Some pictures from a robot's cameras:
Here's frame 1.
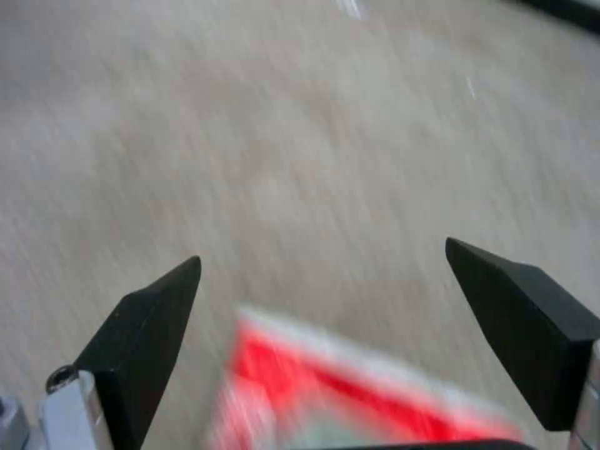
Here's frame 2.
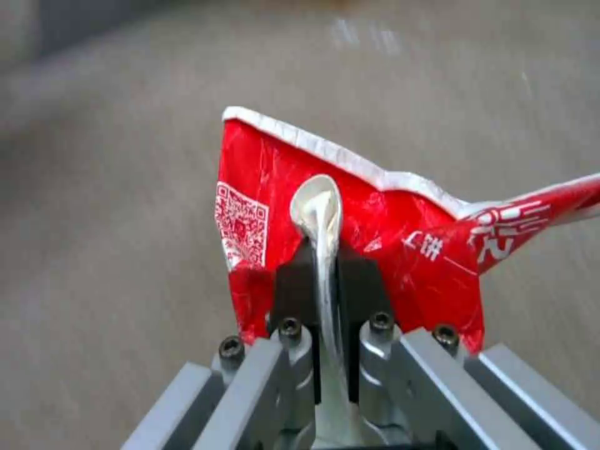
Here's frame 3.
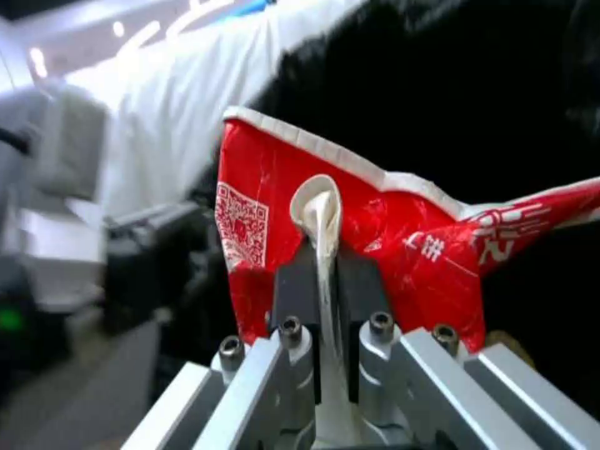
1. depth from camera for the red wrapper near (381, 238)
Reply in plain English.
The distance between the camera and the red wrapper near (381, 238) comes out to 135 mm.
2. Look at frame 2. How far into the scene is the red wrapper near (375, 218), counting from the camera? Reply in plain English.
The distance between the camera and the red wrapper near (375, 218) comes out to 139 mm.
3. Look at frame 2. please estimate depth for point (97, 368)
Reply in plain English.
The estimated depth of point (97, 368) from the camera is 244 mm.
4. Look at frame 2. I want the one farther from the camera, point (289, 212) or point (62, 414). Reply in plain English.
Comparing how far point (289, 212) and point (62, 414) are from the camera, the farther is point (62, 414).
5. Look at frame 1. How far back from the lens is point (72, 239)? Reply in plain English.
In camera coordinates, point (72, 239) has a depth of 178 mm.
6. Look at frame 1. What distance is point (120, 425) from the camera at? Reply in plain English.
From the look of it, point (120, 425) is 75 mm from the camera.
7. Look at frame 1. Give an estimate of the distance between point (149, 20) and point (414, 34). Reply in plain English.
The 3D distance between point (149, 20) and point (414, 34) comes to 360 mm.
